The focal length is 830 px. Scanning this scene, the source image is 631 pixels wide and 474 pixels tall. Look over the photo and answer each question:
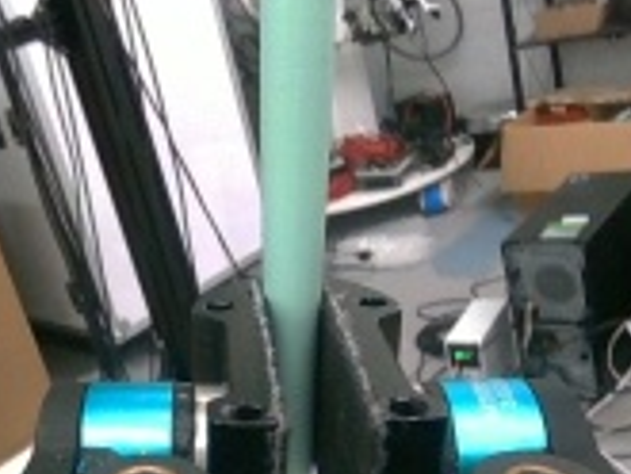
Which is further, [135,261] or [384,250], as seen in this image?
[384,250]

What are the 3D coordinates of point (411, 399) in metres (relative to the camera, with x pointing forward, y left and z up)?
(0.080, -0.009, -0.016)

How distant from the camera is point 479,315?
1.985 metres

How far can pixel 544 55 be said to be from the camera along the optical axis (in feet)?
11.031

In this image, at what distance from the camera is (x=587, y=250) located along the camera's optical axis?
1664 millimetres

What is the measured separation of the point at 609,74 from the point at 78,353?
2.116 m

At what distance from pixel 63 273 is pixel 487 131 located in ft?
5.688

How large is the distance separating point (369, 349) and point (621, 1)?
10.294 feet

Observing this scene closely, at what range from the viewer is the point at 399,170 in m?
3.127

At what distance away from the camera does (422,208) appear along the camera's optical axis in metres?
3.122

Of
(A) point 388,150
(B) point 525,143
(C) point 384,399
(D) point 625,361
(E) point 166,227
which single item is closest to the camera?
(C) point 384,399

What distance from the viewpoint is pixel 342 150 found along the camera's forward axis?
316.3 centimetres

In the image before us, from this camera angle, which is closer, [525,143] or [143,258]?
[143,258]

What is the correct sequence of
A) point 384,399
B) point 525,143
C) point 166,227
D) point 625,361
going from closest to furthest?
point 384,399
point 166,227
point 625,361
point 525,143

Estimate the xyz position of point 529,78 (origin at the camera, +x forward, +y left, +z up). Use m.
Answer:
(3.414, -0.807, 0.600)

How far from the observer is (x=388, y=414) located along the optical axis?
3.11 inches

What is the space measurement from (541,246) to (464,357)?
13.17 inches

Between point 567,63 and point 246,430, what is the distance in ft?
11.106

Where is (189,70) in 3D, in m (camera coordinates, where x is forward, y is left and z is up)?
(2.336, 0.356, 0.459)

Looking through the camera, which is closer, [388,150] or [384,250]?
[384,250]

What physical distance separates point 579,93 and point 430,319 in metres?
1.215

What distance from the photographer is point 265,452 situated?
0.078 metres

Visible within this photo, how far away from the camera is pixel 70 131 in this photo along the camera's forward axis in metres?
1.604
